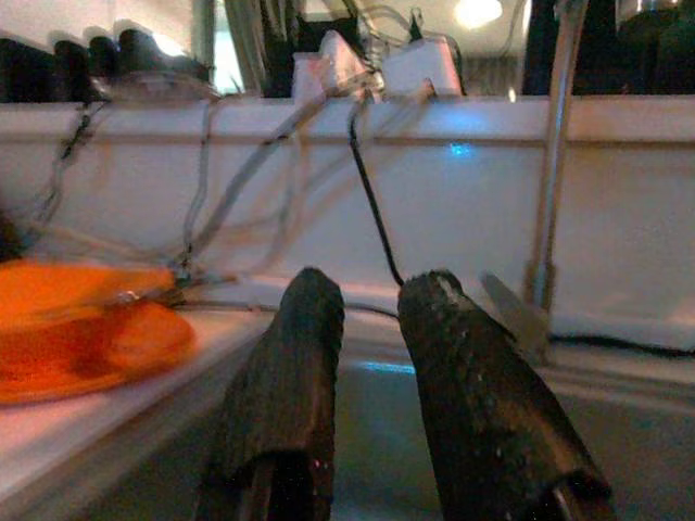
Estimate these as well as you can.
how far away is the surface at [534, 117] from the surface at [646, 231]
Report lengths in cm. Digits only. Answer: 14.5
Kindly provide the distance between the surface at [96, 474] and the surface at [282, 68]. Report lengths in cm. Digits only. Answer: 45.5
The surface at [92, 187]: less than 100 cm from camera? Reply YES or NO. Answer: YES
Please estimate how far the surface at [92, 187] lies from the surface at [219, 148]. Report lengths in cm. Digits only. Answer: 19.5
From the camera, how far is the surface at [96, 474] (cm)? Digits only. Answer: 22.6
I'm trying to tell which is farther from the camera, the surface at [282, 68] or the surface at [534, 117]. Answer: surface at [282, 68]
